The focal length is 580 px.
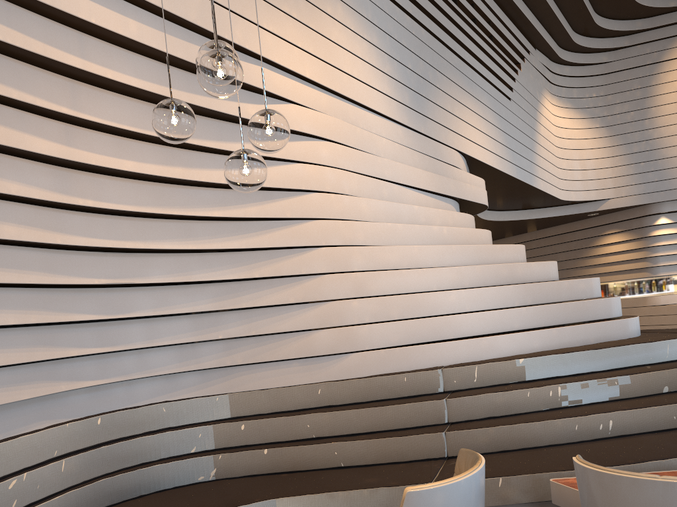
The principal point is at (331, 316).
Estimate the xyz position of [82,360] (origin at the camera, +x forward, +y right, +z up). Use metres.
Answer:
(3.19, -1.37, -0.24)

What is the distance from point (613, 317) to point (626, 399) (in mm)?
1019

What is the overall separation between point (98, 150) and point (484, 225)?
8921 millimetres

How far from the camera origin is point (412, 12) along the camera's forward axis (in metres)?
5.25

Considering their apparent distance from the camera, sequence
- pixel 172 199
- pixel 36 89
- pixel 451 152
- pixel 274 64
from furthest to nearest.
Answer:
pixel 451 152 > pixel 274 64 > pixel 172 199 > pixel 36 89

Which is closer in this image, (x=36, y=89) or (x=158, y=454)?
(x=36, y=89)

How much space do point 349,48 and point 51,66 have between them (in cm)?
236

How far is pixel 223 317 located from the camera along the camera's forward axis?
3685 mm

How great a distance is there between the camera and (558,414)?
12.4 ft

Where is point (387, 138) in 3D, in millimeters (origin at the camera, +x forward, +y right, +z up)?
(4664, 443, 1428)

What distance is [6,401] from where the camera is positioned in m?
2.71

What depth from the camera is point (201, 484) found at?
3.62 m

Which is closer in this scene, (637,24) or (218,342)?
(218,342)

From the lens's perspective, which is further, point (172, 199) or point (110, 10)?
point (172, 199)

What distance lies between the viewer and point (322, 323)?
385 centimetres

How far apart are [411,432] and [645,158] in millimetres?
8643

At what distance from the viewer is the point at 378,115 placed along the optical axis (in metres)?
4.58

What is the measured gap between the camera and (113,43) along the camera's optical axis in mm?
2725

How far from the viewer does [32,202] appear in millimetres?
2655

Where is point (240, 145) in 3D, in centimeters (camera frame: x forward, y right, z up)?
(341, -54, 100)

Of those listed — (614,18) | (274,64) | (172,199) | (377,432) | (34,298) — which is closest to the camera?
(34,298)

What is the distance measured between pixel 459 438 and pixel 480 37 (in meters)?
5.46

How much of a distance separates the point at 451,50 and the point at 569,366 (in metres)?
3.71
